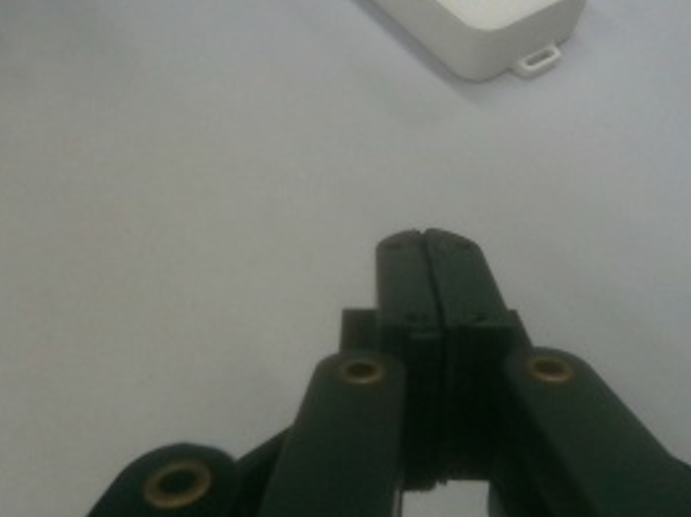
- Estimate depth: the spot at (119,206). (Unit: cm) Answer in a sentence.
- From the viewpoint of this photo, the spot at (119,206) is 21.7 cm away.
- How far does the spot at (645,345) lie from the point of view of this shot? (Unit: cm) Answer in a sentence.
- The range from the camera to the spot at (645,345) is 18.5 cm.
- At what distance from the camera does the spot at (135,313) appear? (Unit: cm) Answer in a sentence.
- Seen from the camera, the spot at (135,313) lies at a depth of 19.4 cm.
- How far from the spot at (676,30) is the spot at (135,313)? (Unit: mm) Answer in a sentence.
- The spot at (135,313) and the spot at (676,30) sit about 272 mm from each other.
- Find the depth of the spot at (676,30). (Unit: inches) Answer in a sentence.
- The estimated depth of the spot at (676,30) from the camera is 10.4 in.
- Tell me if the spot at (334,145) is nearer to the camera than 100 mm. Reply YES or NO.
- NO
